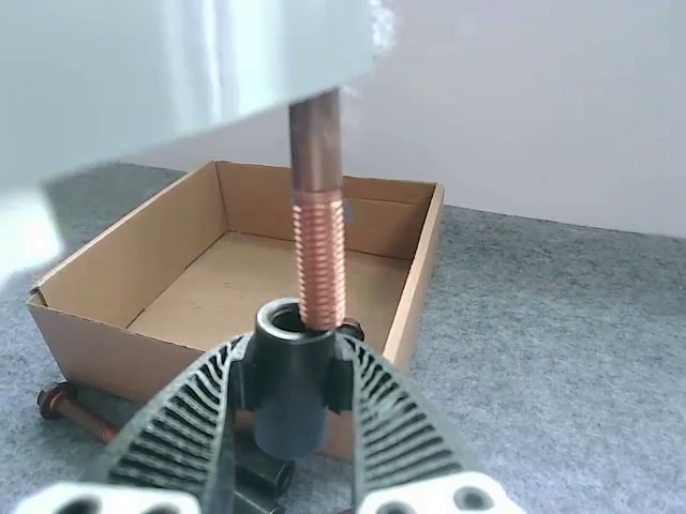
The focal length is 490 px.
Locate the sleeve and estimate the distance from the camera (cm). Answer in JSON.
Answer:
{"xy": [287, 397], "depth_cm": 10.7}

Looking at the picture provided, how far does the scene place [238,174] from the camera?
1.277 feet

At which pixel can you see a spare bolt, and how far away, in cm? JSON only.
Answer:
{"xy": [66, 411], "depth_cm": 24.9}

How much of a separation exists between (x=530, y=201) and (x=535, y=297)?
0.118m

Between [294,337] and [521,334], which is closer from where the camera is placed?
[294,337]

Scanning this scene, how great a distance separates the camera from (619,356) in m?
0.290

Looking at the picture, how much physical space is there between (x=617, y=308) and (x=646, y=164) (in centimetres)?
12.9

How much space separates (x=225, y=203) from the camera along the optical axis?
0.406 m

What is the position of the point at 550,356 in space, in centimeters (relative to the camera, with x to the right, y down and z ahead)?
(12.8, 6.4, 29.1)

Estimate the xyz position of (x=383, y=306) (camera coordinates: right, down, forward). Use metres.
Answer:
(0.033, 0.040, 0.332)

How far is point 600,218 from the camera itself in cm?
41.1

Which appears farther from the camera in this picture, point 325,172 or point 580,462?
point 580,462

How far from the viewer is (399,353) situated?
22.1 cm

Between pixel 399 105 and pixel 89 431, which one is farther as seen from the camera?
pixel 399 105

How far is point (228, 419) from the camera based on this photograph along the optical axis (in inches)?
3.73

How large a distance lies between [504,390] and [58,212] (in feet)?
1.380

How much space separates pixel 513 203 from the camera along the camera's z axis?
43.1cm

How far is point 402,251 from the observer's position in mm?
376

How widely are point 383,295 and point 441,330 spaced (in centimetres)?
5.0
